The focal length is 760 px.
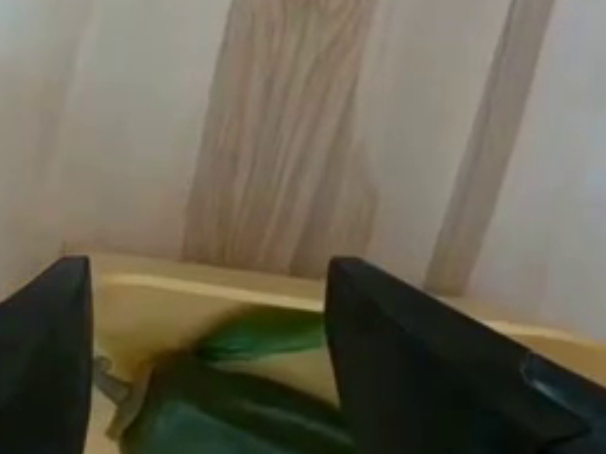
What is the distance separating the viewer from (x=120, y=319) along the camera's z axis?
24.7 centimetres

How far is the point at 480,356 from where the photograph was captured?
0.081 m

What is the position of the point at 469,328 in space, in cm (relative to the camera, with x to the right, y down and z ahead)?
(1.7, 1.1, 8.8)

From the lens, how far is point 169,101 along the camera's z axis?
238 mm

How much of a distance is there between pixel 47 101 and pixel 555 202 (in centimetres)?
17.7

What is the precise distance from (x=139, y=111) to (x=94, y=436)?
0.112m

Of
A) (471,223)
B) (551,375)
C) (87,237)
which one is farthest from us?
(471,223)

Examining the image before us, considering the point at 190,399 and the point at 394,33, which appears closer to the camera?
the point at 190,399

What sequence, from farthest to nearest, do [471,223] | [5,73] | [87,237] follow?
[471,223], [87,237], [5,73]

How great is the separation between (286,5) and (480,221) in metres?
0.101

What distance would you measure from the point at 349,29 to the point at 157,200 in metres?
0.083

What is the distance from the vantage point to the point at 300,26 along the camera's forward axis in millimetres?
244

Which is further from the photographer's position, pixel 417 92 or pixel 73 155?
pixel 417 92

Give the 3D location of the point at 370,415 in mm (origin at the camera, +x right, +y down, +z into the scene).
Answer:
(7, 22, 97)

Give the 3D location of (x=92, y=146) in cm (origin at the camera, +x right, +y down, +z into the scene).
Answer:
(-6.7, -2.6, 23.4)

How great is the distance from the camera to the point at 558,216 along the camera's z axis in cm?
28.6

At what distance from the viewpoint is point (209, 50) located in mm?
237

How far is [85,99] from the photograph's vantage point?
230 mm

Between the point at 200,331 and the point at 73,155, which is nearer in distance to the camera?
the point at 73,155

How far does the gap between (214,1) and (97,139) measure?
5.7cm

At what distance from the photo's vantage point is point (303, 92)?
249 millimetres

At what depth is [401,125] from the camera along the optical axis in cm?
26.2

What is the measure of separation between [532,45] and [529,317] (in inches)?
3.74
